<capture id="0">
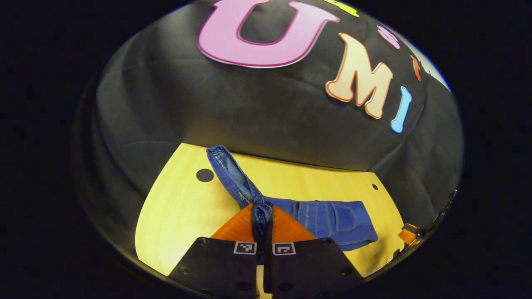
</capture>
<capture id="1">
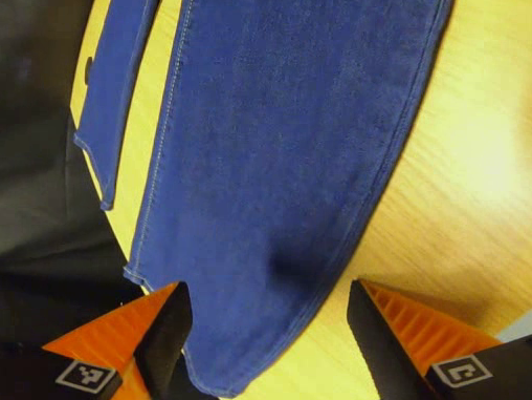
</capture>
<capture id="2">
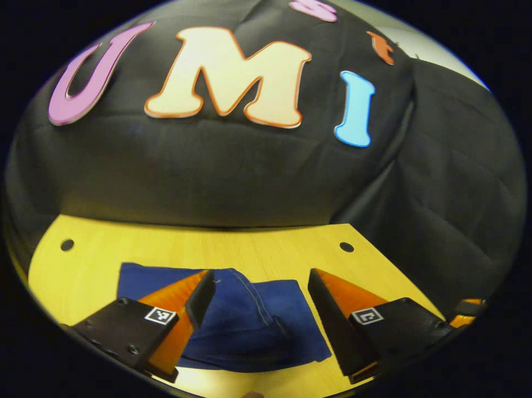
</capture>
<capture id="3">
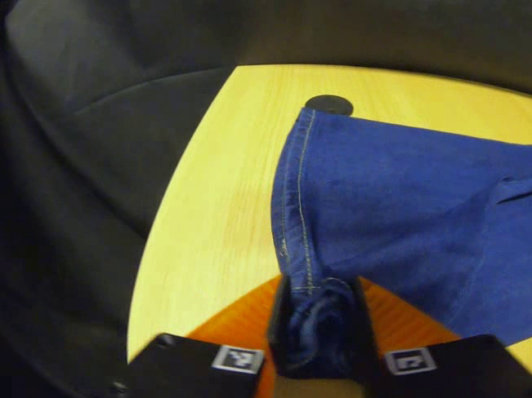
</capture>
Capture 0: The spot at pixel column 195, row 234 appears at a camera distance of 8.2 inches.
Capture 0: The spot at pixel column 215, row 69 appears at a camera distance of 9.6 inches.
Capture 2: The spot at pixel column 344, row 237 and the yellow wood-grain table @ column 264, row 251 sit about 11.7 inches from each other.
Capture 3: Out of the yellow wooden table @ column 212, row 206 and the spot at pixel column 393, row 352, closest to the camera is the spot at pixel column 393, row 352.
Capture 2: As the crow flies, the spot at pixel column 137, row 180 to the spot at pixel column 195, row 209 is 6.5 inches.
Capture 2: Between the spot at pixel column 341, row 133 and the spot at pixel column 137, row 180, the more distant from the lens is the spot at pixel column 341, row 133.
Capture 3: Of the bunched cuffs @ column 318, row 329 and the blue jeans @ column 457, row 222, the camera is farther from the blue jeans.
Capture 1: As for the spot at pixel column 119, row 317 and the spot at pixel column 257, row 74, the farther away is the spot at pixel column 257, row 74.
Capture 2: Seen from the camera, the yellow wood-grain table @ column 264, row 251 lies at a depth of 16.7 inches.
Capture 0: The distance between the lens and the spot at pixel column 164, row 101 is 11.2 inches.
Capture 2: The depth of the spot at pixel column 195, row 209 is 16.0 inches.
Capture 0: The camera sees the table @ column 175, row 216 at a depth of 8.9 inches.
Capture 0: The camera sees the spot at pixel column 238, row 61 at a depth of 9.2 inches.
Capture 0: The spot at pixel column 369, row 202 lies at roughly 16.6 inches from the camera.
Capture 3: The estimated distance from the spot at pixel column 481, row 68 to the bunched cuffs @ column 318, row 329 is 17.3 inches.
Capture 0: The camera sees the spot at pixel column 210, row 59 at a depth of 8.7 inches.
